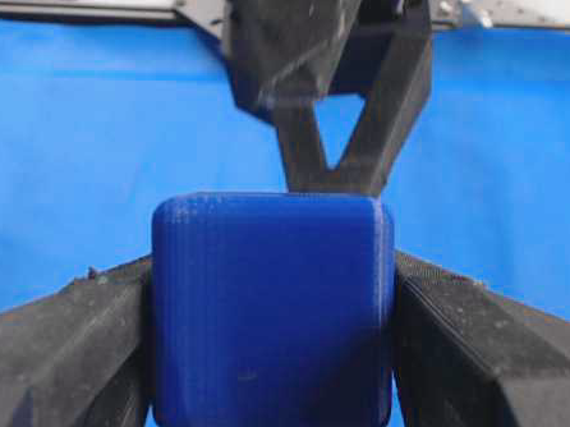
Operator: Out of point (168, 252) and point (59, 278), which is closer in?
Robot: point (168, 252)
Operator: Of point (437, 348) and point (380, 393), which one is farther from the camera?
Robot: point (380, 393)
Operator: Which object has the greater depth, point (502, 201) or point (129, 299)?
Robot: point (502, 201)
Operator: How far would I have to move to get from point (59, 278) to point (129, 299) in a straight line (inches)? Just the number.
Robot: 14.5
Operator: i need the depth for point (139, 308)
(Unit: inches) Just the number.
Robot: 5.6
